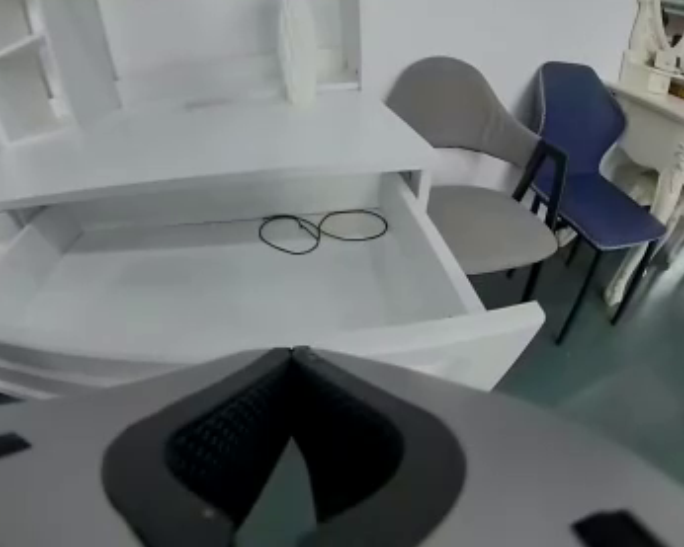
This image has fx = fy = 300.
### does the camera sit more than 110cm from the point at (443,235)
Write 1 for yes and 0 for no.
0

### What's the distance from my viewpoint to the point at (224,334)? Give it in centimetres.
Roughly 30.2cm from the viewpoint.

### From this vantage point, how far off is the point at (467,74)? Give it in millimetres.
739mm.

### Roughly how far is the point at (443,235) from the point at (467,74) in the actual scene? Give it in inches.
I'd say 19.5in.

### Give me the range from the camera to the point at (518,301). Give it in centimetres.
It's about 112.0cm away.

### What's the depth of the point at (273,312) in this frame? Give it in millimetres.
It's 327mm away.

